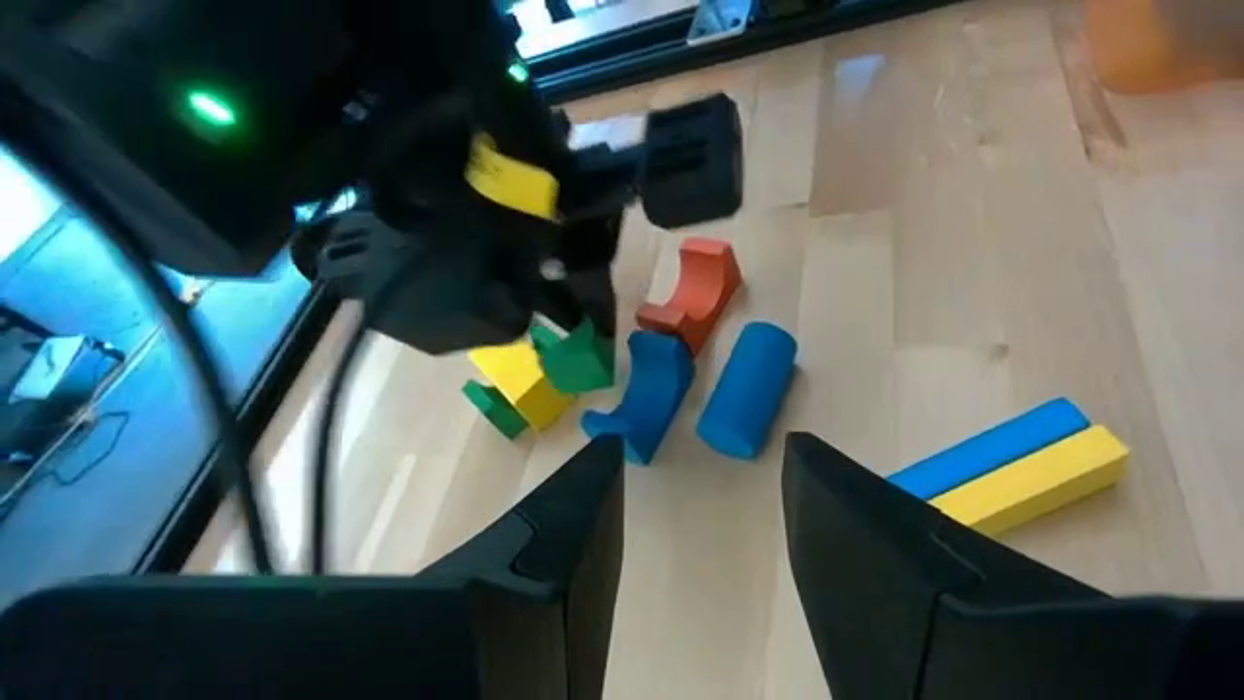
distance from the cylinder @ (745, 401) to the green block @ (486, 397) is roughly 14.3 cm
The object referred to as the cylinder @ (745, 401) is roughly 6.5 cm long.
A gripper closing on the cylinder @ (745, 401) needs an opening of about 3.0 cm.
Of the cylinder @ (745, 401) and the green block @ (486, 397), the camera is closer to the cylinder.
